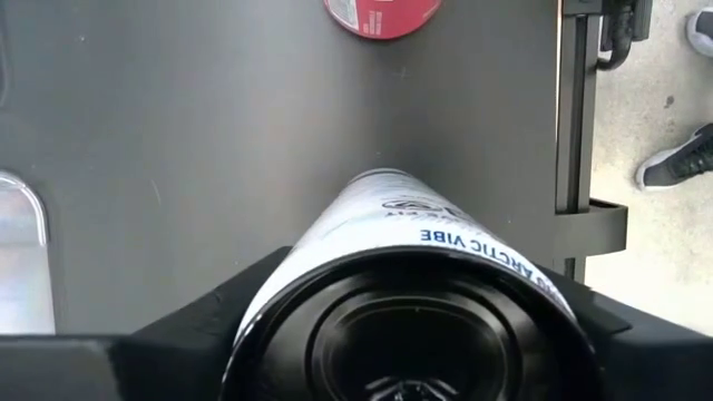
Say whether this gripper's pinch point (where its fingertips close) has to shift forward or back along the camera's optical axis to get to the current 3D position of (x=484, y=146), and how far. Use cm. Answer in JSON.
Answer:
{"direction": "forward", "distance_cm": 8.2}

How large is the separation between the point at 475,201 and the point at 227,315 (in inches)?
6.25

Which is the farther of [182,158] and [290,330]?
[182,158]

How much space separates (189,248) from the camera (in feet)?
0.673

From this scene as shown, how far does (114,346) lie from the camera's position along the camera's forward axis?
37mm

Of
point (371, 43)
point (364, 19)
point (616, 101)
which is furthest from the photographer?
point (616, 101)

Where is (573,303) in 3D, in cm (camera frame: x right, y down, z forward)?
(4.1, 1.9, 6.9)

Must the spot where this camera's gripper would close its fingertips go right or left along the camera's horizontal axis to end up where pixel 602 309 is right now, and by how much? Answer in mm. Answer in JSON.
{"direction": "right", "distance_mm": 35}

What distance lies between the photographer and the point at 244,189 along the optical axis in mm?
198

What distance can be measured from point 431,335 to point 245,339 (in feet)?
0.106

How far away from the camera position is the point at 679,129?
3.213 ft

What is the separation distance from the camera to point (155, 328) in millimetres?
61

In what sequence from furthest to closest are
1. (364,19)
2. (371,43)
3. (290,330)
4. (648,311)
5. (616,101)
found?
1. (648,311)
2. (616,101)
3. (371,43)
4. (364,19)
5. (290,330)

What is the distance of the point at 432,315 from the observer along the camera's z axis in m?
0.063

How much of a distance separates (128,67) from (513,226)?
0.222 m

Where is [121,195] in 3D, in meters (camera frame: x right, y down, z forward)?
(-0.133, -0.005, 0.200)

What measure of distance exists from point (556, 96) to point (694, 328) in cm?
137.5

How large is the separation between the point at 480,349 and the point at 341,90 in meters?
0.153

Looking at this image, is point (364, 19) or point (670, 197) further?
point (670, 197)

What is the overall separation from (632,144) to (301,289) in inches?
47.94

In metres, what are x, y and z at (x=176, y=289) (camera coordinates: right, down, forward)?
(-0.107, 0.049, 0.210)

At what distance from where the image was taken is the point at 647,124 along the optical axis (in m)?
0.978

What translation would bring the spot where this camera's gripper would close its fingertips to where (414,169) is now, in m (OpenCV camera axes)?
(0.020, -0.037, 0.084)

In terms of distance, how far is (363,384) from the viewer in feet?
0.220

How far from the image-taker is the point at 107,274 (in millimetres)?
209

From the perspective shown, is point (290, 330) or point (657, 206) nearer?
point (290, 330)

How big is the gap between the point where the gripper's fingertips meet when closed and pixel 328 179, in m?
0.096
